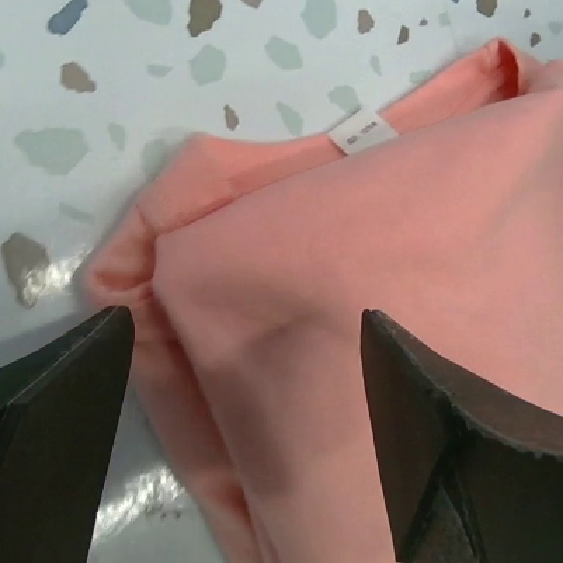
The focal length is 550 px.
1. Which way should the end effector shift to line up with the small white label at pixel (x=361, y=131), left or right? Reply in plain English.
It's right for the small white label at pixel (x=361, y=131).
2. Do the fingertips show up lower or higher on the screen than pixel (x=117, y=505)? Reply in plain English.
In the photo, the fingertips appear higher than pixel (x=117, y=505).
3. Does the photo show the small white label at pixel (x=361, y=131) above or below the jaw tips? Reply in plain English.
The small white label at pixel (x=361, y=131) appears above the jaw tips in the photo.
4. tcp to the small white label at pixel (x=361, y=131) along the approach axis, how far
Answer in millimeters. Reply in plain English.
That'd be 90 millimetres.
